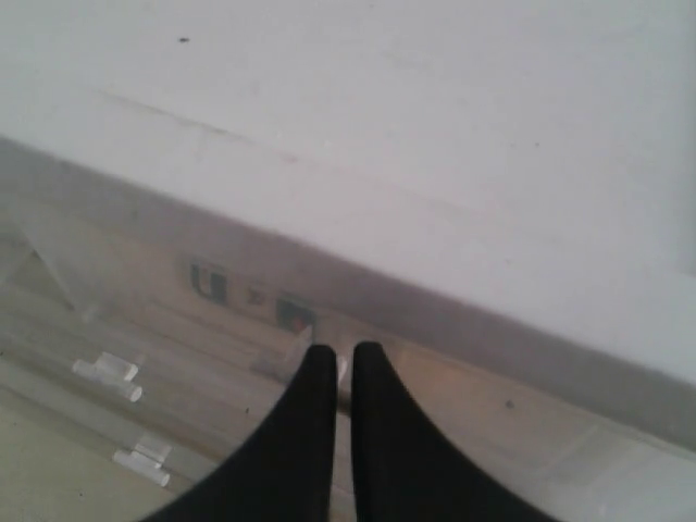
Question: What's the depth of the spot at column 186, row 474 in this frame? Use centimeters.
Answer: 28.1cm

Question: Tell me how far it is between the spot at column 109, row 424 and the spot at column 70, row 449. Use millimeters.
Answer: 22mm

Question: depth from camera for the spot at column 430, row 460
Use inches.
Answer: 2.9in

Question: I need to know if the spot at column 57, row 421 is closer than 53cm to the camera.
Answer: Yes

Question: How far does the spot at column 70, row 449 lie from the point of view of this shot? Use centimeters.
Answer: 29.0cm

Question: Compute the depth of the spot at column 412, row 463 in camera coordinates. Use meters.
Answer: 0.072m

